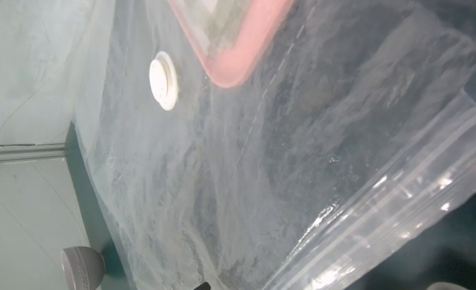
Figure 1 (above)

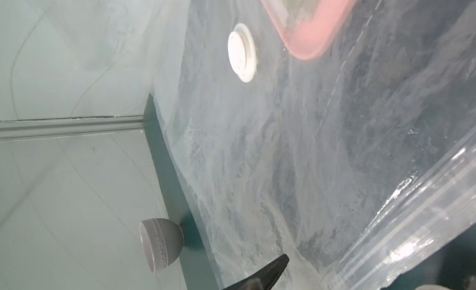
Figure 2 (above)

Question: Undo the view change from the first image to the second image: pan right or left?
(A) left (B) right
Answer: B

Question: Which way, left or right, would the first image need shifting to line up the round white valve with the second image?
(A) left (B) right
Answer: B

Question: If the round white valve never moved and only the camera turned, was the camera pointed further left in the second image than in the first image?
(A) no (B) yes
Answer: B

